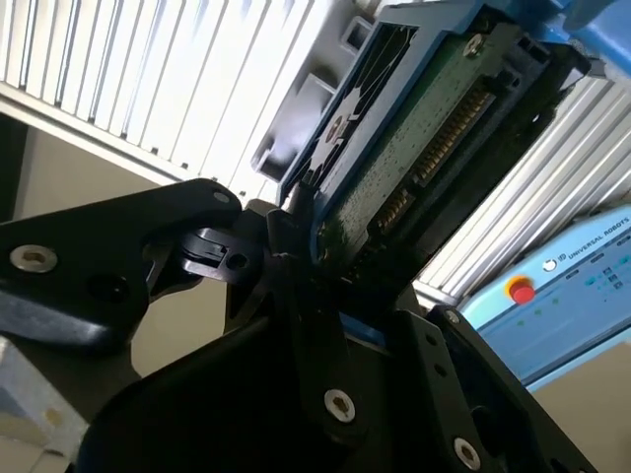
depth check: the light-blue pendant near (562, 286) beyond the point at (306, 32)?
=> yes
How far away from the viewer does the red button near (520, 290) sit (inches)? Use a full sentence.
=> The camera is separated from the red button near (520, 290) by 20 inches.
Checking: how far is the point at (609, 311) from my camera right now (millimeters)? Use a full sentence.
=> The distance from the camera to the point at (609, 311) is 542 millimeters.
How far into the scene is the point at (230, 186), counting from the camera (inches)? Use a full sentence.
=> From where the picture was taken, the point at (230, 186) is about 20 inches away.
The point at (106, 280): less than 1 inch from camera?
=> no
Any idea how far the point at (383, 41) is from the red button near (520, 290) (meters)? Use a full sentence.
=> The direct distance between the point at (383, 41) and the red button near (520, 290) works out to 0.45 meters.
